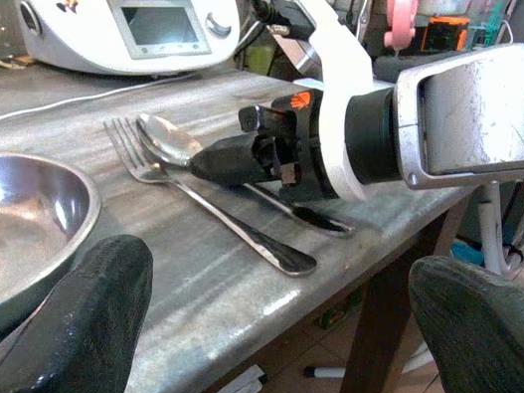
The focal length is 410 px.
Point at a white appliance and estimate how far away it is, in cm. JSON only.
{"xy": [112, 37], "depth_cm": 48.5}
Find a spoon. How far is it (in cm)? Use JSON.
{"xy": [172, 143], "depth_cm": 32.1}
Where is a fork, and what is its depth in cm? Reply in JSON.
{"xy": [143, 164], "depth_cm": 30.0}
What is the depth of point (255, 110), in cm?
23.1
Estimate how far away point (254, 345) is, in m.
0.179
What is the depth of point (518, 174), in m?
0.164
